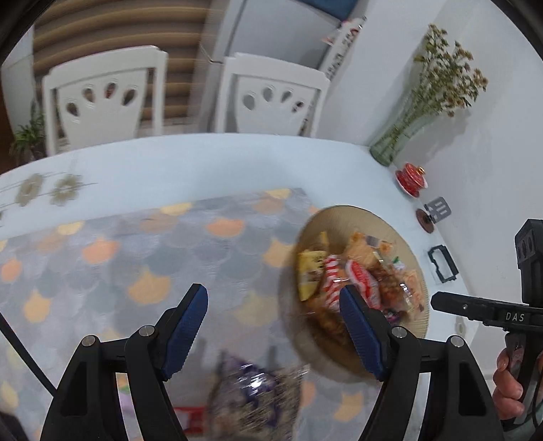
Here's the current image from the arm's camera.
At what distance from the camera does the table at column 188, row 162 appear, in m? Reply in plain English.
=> The distance between the lens and the table at column 188, row 162 is 0.395 metres.
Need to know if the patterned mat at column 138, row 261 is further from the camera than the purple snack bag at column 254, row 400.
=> Yes
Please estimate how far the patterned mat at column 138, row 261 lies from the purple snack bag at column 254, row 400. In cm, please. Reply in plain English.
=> The Euclidean distance from the patterned mat at column 138, row 261 to the purple snack bag at column 254, row 400 measures 22.1 centimetres.
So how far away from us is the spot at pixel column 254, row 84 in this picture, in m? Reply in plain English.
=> Along the camera's viewing axis, the spot at pixel column 254, row 84 is 0.531 metres out.
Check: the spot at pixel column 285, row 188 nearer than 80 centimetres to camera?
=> Yes
